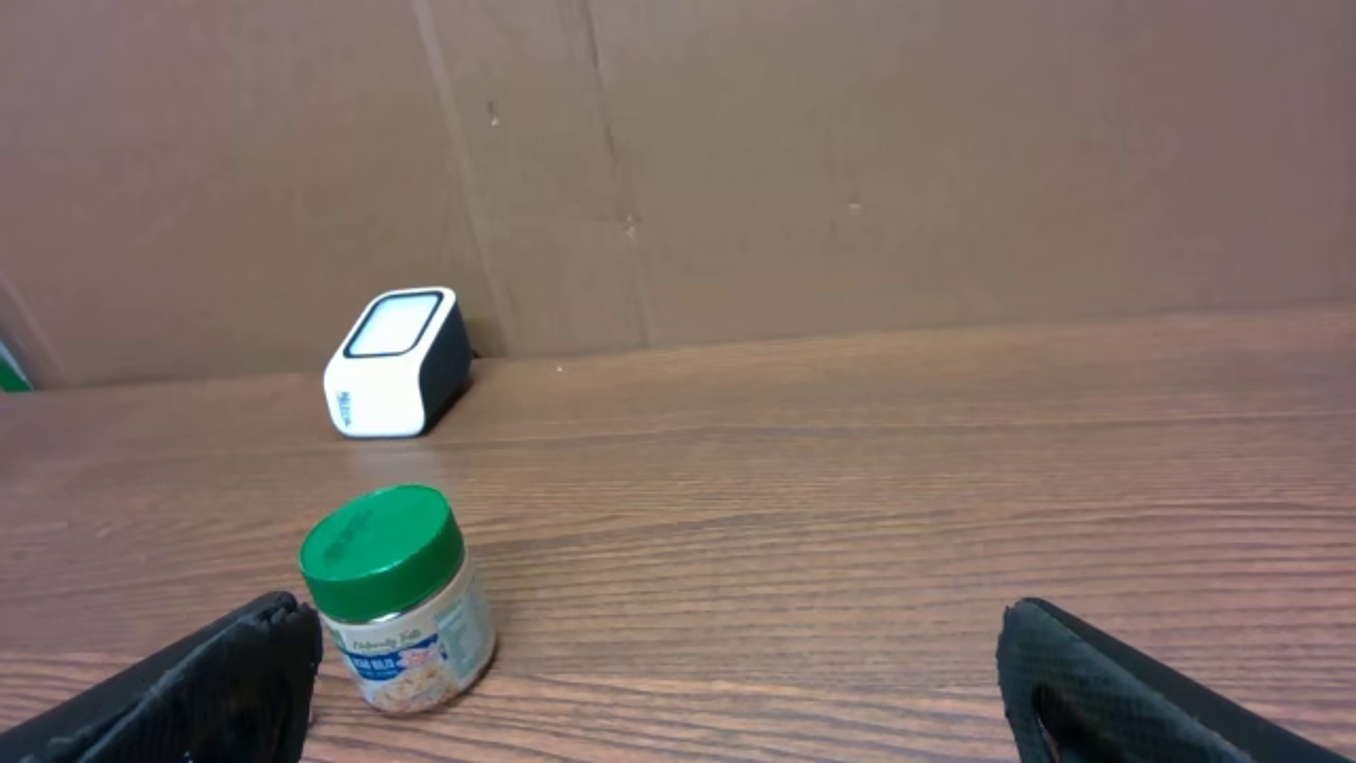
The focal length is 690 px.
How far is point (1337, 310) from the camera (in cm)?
51.5
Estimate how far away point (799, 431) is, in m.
0.482
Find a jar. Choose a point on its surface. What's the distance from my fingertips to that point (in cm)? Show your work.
Where the fingertips would meet: pixel (670, 631), depth ~ 9.5 cm
Jar: pixel (388, 571), depth ~ 27.9 cm
Forward = object depth - fingertip depth = 27.9 - 9.5 = 18.4 cm
Right of the fingertips ~ -11.5 cm
Down from the fingertips ~ 4.4 cm
Total distance = sqrt(forward**2 + right**2 + down**2) = sqrt(18.4**2 + (-11.5)**2 + 4.4**2) = 22.1 cm
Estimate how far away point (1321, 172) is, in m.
0.497
